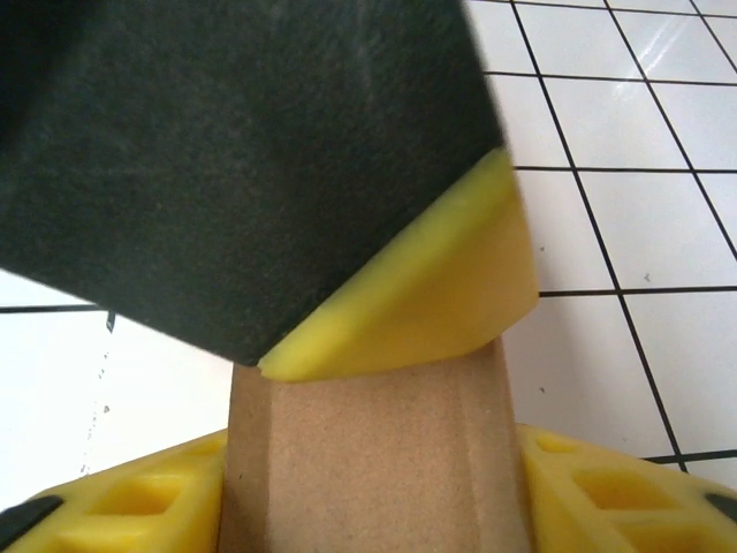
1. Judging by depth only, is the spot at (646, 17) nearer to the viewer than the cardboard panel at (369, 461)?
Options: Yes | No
No
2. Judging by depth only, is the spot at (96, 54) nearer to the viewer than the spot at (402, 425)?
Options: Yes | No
Yes
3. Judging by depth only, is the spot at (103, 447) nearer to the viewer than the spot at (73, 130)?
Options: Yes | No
No
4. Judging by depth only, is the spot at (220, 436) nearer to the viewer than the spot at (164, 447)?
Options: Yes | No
Yes
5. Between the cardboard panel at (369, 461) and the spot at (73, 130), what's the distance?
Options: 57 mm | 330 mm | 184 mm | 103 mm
57 mm
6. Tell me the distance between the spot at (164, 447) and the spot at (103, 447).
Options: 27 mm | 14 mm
27 mm
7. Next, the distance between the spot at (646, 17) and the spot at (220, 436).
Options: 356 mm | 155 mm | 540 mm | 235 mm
540 mm
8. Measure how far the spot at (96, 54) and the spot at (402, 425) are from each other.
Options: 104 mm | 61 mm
61 mm
